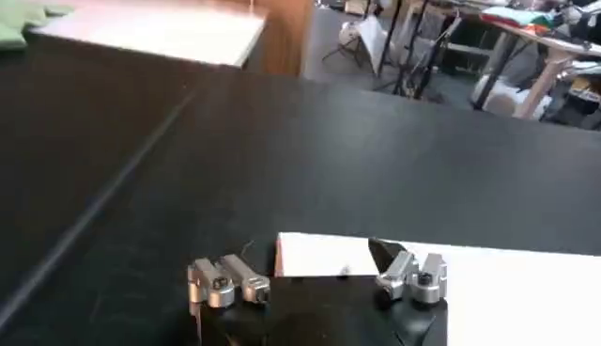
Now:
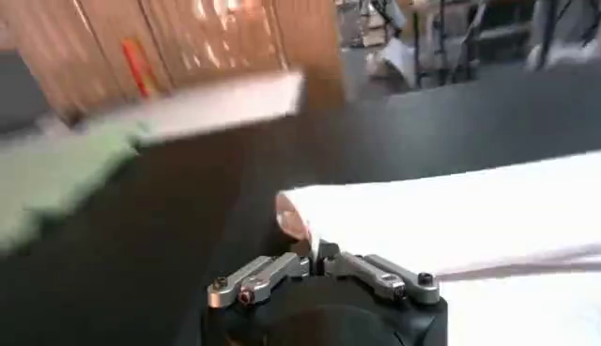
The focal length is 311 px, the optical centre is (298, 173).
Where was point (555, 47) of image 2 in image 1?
[499, 83]
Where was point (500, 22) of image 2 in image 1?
[466, 41]
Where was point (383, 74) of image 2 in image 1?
[352, 48]
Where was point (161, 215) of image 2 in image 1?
[28, 141]
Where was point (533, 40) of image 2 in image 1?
[486, 70]
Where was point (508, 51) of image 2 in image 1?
[464, 70]
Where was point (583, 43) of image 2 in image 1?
[518, 90]
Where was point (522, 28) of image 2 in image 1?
[483, 53]
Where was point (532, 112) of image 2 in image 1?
[453, 153]
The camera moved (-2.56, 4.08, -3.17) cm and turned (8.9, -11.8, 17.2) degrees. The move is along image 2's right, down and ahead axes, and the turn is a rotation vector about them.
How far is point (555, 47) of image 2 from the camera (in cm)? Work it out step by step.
In image 1: (499, 83)
Lens distortion: small
With the camera's turn undone = (499, 83) rotated by (-8.9, 11.8, -17.2) degrees = (555, 52)
Parallax in y = 52 - 47 = 5 px, too small to triangulate
Estimated depth ≈ 245.2 cm
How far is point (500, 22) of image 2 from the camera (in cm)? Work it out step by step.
In image 1: (466, 41)
Lens distortion: small
With the camera's turn undone = (466, 41) rotated by (-8.9, 11.8, -17.2) degrees = (498, 27)
Parallax in y = 27 - 22 = 5 px, too small to triangulate
Estimated depth ≈ 337.9 cm
